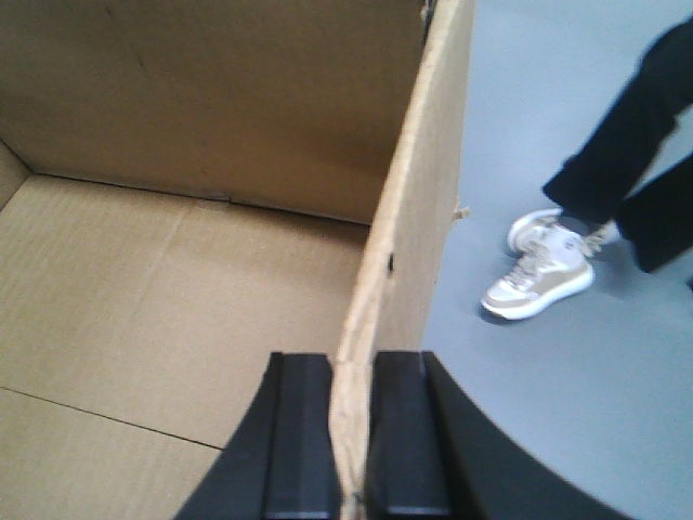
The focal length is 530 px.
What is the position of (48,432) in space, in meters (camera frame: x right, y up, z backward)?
(-0.163, -0.105, -0.296)

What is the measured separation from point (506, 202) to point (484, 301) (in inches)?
10.54

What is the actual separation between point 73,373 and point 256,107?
0.604ft

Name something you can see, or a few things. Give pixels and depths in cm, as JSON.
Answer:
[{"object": "floor", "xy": [543, 412], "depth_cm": 103.9}]

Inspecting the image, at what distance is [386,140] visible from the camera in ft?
0.994

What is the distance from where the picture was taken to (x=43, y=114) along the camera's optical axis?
35.5cm

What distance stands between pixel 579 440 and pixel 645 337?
0.265 m

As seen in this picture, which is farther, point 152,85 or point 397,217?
point 152,85

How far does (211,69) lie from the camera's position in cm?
25.9

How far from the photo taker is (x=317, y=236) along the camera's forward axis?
330 mm

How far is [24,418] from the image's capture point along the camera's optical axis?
311 millimetres

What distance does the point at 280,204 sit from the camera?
328mm

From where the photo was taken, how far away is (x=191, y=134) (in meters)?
0.318

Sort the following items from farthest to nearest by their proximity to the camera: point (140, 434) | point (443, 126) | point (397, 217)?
point (140, 434) > point (443, 126) > point (397, 217)

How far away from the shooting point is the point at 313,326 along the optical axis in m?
0.319

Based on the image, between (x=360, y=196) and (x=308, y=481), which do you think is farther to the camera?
(x=360, y=196)

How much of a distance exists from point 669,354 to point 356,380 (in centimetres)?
120.5

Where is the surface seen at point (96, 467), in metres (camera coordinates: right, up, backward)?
(-0.131, -0.119, -0.285)
